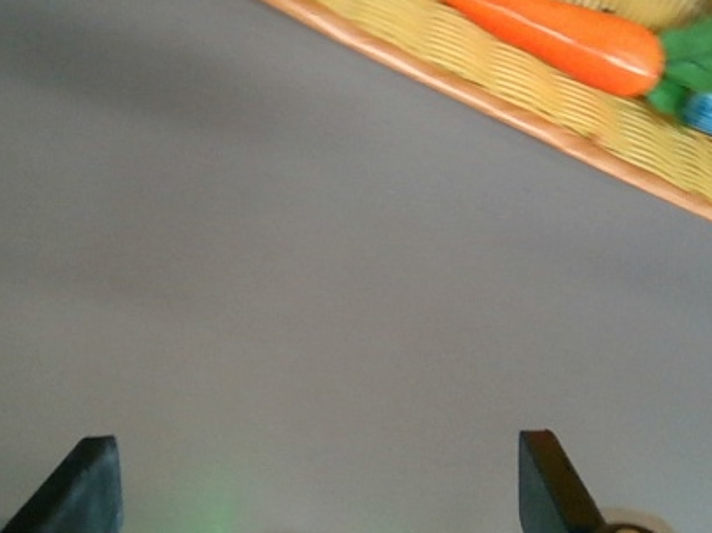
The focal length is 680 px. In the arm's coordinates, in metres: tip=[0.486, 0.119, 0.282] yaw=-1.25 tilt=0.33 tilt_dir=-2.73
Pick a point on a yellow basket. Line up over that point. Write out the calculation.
Yellow basket: at (505, 71)
Spot straight below the gripper: (329, 95)
Offset right in the image ~ 0.101 m
Offset up in the image ~ 0.021 m
Image right, in the arm's axes = (cos(yaw), sin(yaw)) = (cos(-1.25), sin(-1.25)) = (0.315, -0.949)
Image up, in the arm's axes = (-sin(yaw), cos(yaw)) = (0.949, 0.315)
Move = offset right * image right + offset up * image up = 0.101 * (0.315, -0.949) + 0.021 * (0.949, 0.315) = (0.052, -0.089) m
New position = tip + move = (0.486, 0.119) + (0.052, -0.089) = (0.538, 0.030) m
Length of the move = sqrt(0.052**2 + (-0.089)**2) = 0.103 m
Lined up already (within 0.02 m)? 0.103 >= 0.02, so no
